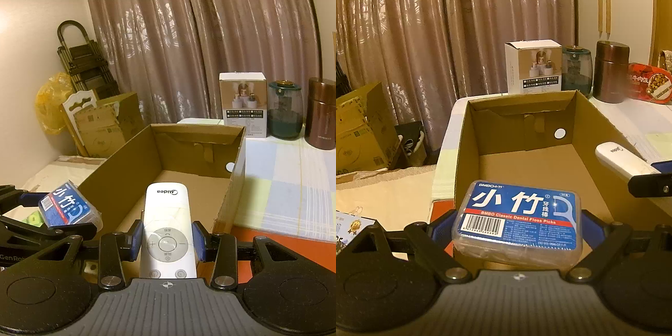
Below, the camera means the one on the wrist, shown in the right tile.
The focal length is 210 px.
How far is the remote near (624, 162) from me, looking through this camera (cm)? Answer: Estimated at 17.0 cm.
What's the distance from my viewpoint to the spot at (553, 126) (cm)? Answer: 41.5 cm, roughly.
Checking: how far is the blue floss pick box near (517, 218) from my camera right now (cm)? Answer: 13.0 cm or so.
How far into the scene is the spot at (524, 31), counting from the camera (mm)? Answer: 1227 mm or so.
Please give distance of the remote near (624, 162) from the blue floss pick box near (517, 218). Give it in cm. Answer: Just about 11.4 cm.
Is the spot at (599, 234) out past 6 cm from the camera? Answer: Yes
